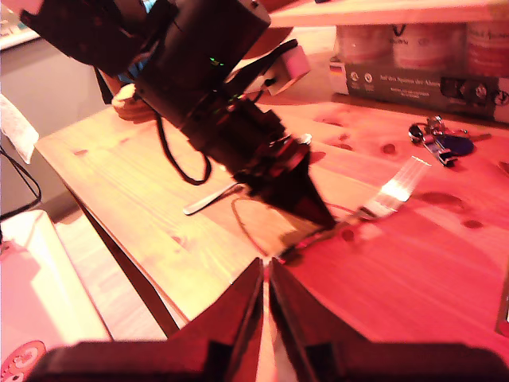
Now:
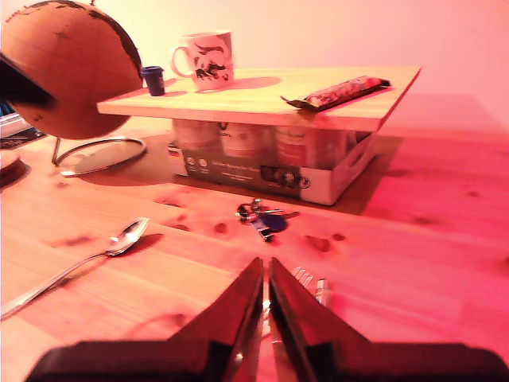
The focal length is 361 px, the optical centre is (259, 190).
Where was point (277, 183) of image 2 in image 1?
[461, 99]
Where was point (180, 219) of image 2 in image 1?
[343, 138]
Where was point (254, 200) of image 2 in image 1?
[429, 119]
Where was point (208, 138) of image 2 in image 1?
[378, 48]
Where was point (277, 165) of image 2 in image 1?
[465, 77]
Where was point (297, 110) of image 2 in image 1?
out of view
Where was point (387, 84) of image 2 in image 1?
out of view
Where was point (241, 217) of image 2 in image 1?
[413, 138]
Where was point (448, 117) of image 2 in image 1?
out of view
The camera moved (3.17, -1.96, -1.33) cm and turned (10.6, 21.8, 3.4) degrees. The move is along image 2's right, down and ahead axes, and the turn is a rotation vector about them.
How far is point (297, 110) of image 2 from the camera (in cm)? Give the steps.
In image 1: out of view, so can't triangulate
Depth ≈ 44.8 cm
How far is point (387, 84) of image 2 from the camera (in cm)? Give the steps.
In image 1: out of view, so can't triangulate
Depth ≈ 49.9 cm
